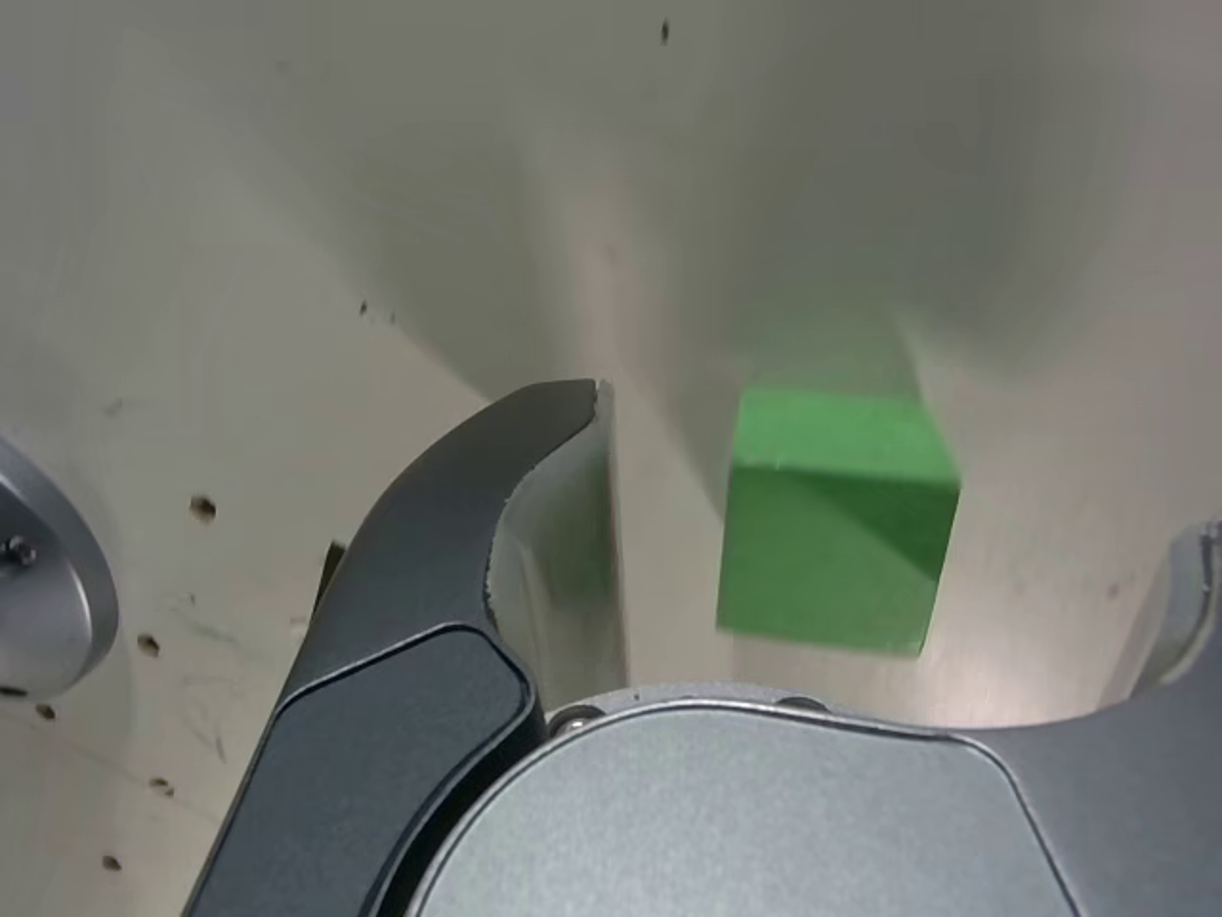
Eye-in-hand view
* **the green cube located at [839, 512] width (real) (centimetres):** 4.0
* **distance camera to the green cube located at [839, 512] (centimetres):** 13.7
